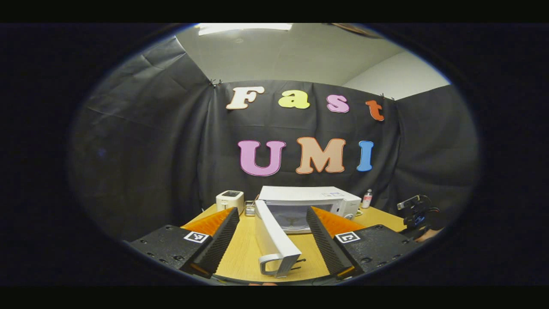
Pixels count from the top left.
Which is at a greater distance from the camera, the surface at (251, 195) or the surface at (276, 75)?
the surface at (276, 75)
Which of the surface at (326, 118) and the surface at (179, 201) is at the front, depth-wise?
the surface at (179, 201)
How far away from the viewer does the surface at (232, 181) sit in cm? No need to be exact.
~88 centimetres
Straight-line distance, the surface at (308, 128) to the surface at (179, 201) in cm? No need to be exact.
~102 centimetres
does the surface at (308, 128) exceed 70 centimetres in distance from the camera
yes
